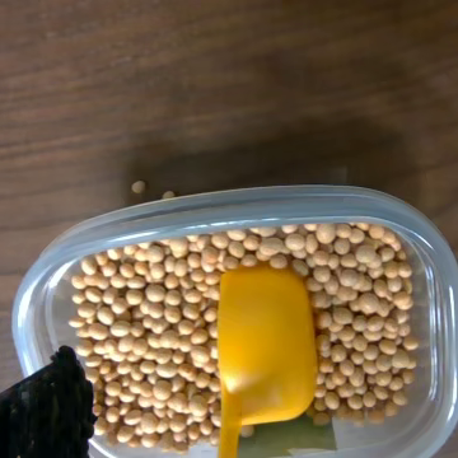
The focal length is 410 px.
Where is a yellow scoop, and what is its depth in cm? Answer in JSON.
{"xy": [266, 345], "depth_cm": 15.6}
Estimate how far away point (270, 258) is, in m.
0.16
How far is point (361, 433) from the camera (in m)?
0.17
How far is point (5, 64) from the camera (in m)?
0.19
